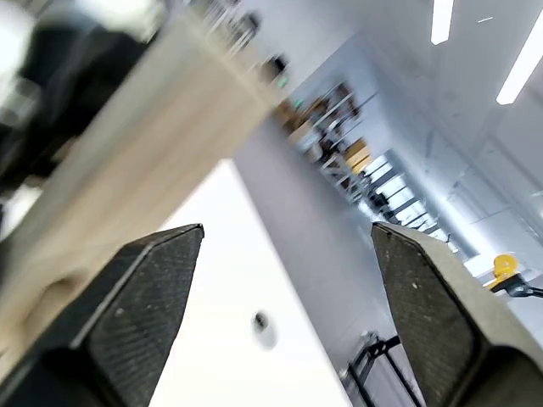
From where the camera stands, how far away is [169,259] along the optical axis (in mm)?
75

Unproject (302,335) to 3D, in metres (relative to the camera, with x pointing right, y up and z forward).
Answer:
(0.037, -0.211, 0.456)

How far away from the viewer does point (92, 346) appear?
50 mm

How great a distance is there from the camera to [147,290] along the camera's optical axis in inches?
2.52

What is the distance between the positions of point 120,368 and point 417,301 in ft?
0.240

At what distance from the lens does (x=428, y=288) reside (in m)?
0.063

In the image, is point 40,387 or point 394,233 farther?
point 394,233

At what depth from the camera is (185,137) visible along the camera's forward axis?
0.427 ft

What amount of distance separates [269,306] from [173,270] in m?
0.380

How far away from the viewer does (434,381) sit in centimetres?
6.2

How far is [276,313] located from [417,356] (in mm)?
390

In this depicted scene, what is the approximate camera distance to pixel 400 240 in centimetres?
7.7

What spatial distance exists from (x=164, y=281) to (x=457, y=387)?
7.5 cm

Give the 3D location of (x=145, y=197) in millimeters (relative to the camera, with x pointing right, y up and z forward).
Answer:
(-77, 11, 147)

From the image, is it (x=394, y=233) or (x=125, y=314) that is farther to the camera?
(x=394, y=233)

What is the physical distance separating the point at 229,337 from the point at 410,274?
31.0 cm

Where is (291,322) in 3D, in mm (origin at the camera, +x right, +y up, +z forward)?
(18, -188, 453)

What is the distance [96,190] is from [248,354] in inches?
11.21

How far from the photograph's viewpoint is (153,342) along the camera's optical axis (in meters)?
0.068

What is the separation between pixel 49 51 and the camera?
0.142 meters
